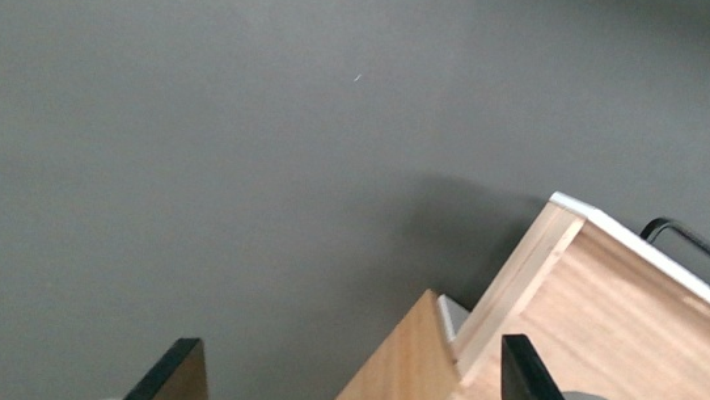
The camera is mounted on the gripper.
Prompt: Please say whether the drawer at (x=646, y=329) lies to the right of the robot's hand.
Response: Yes.

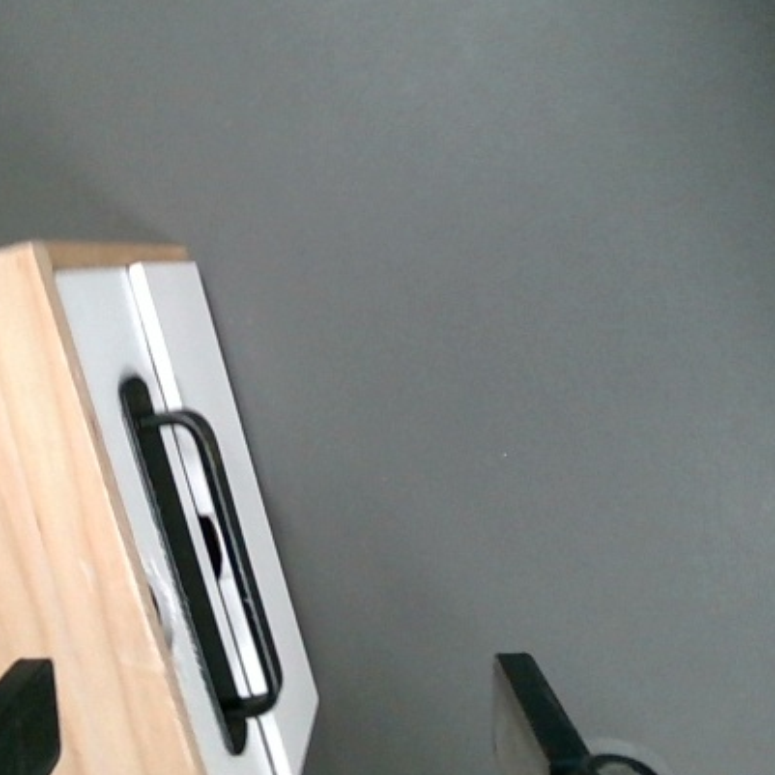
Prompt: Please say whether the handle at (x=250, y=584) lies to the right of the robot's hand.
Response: No.

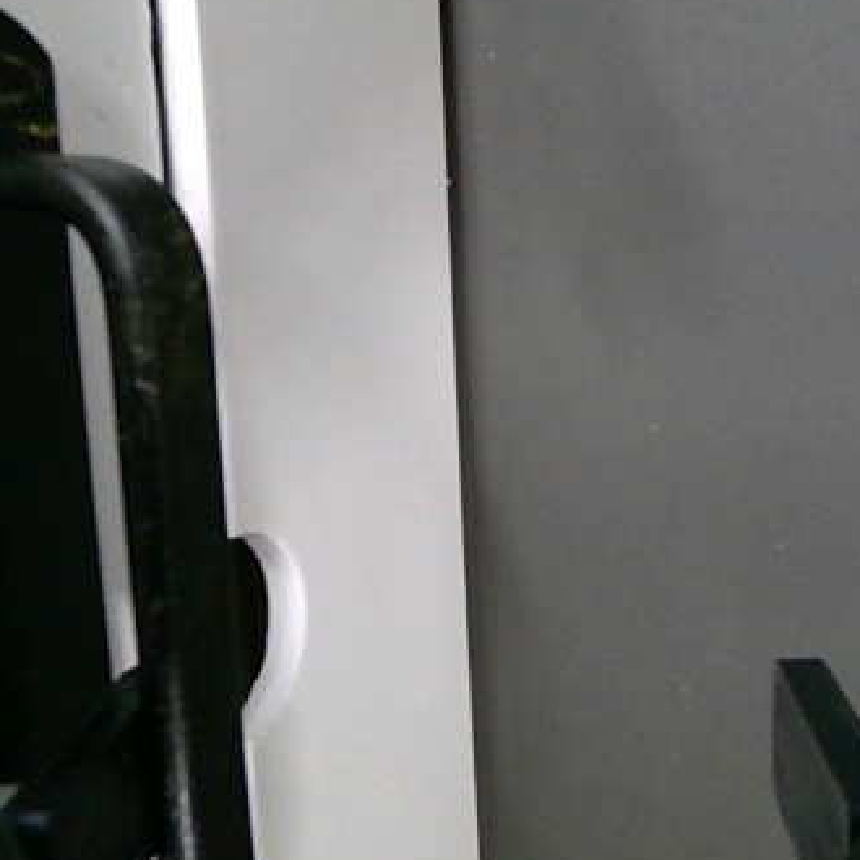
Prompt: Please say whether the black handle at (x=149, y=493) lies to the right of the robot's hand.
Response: No.

